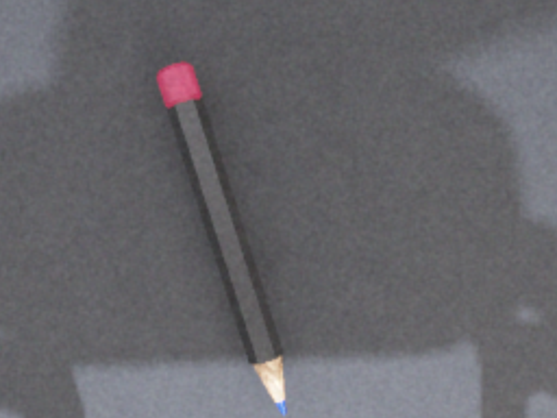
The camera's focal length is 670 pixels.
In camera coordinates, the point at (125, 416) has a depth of 16.9 cm.
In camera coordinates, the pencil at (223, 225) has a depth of 16.3 cm.
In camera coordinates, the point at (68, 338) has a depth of 16.8 cm.
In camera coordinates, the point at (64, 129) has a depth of 16.9 cm.
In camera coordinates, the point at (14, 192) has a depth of 16.8 cm.
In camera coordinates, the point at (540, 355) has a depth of 17.8 cm.
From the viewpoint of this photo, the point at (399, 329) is 17.5 cm away.
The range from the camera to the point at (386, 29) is 17.5 cm.
